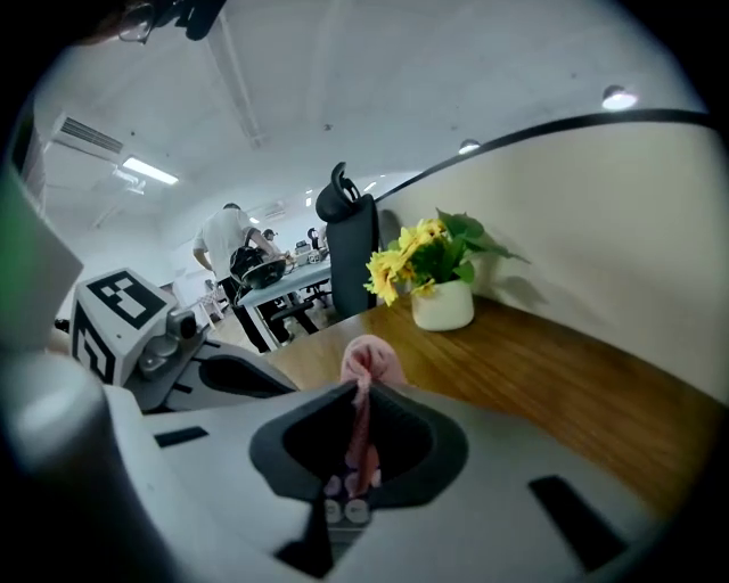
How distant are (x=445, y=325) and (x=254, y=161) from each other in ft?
14.41

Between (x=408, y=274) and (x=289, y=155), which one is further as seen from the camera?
(x=289, y=155)

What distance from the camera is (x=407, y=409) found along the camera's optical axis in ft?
0.22

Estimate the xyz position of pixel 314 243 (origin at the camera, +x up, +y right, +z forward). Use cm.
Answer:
(72.6, -70.1, 232.5)

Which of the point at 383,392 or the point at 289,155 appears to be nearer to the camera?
the point at 383,392

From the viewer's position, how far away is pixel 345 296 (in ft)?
2.43

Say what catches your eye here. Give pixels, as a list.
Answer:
- pink cloth (370,361)

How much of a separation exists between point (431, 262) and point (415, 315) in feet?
0.32

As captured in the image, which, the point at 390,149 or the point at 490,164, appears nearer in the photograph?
the point at 490,164

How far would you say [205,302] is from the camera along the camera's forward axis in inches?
134.55

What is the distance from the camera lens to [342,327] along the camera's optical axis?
1.200 feet

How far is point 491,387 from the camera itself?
14.9cm

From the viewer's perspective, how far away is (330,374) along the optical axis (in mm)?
246

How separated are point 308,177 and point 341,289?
3.50 metres

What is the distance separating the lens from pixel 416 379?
0.20 meters

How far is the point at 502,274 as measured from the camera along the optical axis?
252mm

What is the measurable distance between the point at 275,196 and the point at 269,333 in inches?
130.89

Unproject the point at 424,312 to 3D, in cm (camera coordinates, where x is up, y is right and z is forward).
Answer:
(-2.8, 9.4, 26.2)
